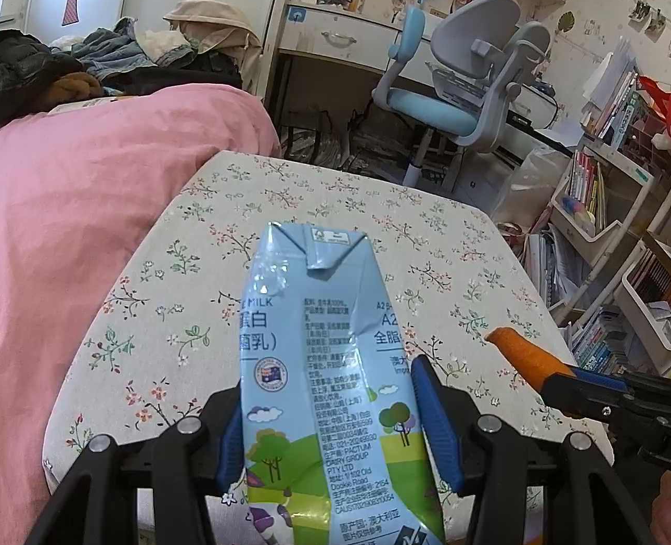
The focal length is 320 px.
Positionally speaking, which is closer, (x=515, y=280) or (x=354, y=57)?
(x=515, y=280)

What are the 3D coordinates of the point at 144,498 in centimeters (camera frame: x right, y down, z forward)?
(-11.0, 12.7, 12.3)

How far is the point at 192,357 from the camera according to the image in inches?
8.12

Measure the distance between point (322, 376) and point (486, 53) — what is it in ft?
2.941

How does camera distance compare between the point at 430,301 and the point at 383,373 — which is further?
the point at 430,301

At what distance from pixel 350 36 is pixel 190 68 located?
57.6 cm

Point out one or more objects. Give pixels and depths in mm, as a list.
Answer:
- crumpled blue milk carton [335, 404]: 91 mm

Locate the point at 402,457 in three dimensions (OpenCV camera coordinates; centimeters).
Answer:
(2.1, 5.7, 8.5)

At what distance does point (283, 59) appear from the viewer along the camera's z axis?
42.32 inches

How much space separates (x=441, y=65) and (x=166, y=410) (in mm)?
1032

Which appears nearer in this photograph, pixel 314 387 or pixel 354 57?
pixel 314 387

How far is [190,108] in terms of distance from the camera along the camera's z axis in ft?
1.607

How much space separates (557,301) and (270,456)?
3.400 ft

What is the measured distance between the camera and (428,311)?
31.1cm

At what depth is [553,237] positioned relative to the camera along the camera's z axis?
87.4 cm

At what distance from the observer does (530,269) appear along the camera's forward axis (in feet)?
3.007

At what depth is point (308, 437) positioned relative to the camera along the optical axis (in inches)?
3.28

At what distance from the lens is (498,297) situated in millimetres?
357
